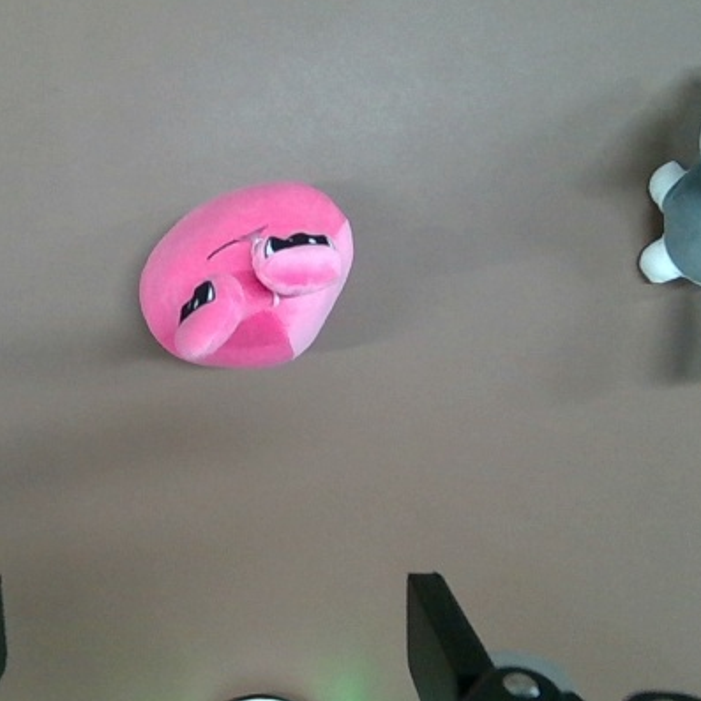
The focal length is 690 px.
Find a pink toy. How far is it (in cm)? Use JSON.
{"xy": [244, 279], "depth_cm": 48.0}
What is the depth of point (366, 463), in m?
0.689
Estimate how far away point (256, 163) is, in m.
0.630
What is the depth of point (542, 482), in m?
0.696
